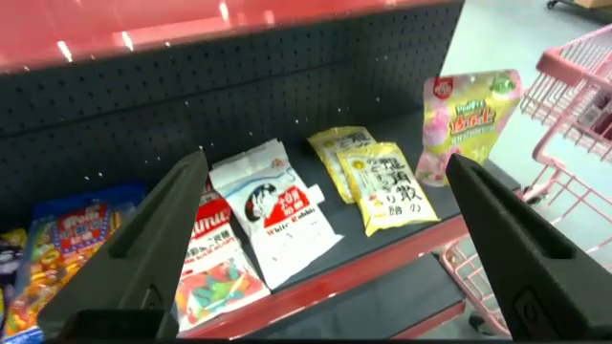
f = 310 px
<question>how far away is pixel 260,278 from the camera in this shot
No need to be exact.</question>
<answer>47 cm</answer>
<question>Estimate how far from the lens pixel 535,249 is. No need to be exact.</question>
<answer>8 cm</answer>
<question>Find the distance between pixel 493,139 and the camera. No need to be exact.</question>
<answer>55 cm</answer>
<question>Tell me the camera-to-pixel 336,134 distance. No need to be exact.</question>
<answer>67 cm</answer>
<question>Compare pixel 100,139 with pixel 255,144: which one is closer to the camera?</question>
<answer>pixel 100,139</answer>
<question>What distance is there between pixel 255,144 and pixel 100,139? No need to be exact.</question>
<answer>26 cm</answer>
